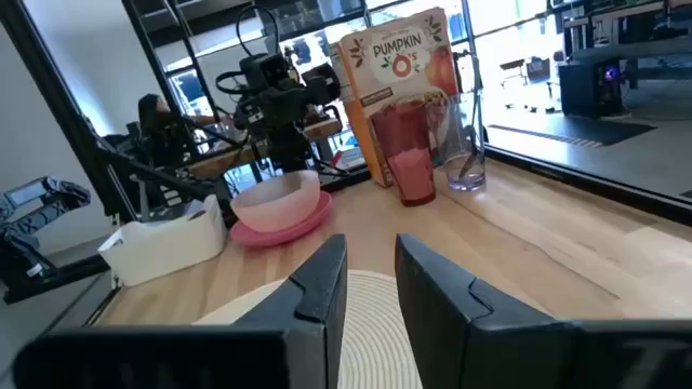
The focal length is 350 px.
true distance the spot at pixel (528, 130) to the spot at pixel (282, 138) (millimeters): 3269
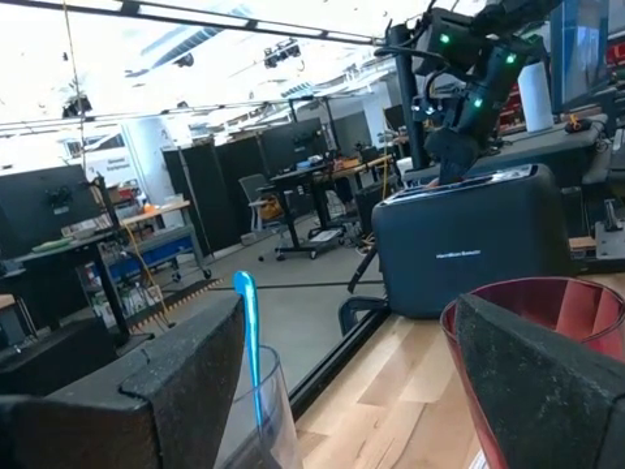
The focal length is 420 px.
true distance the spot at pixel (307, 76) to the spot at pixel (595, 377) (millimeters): 5736
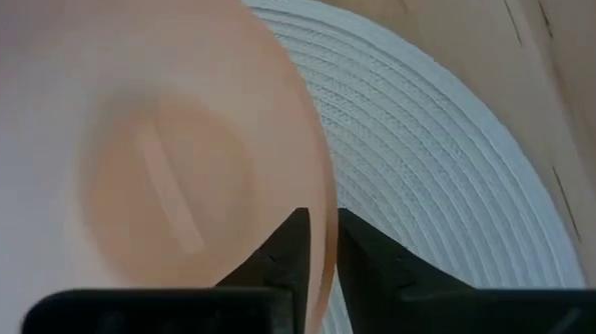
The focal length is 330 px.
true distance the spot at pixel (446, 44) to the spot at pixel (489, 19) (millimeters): 21
